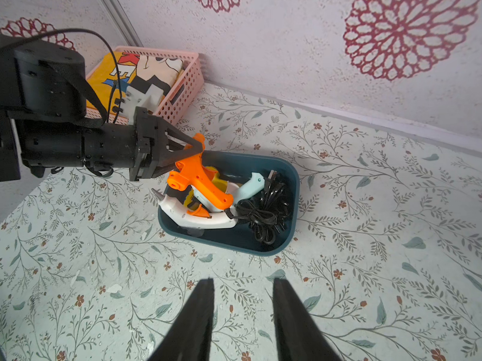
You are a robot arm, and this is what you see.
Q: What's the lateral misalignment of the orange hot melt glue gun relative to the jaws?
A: left by 77mm
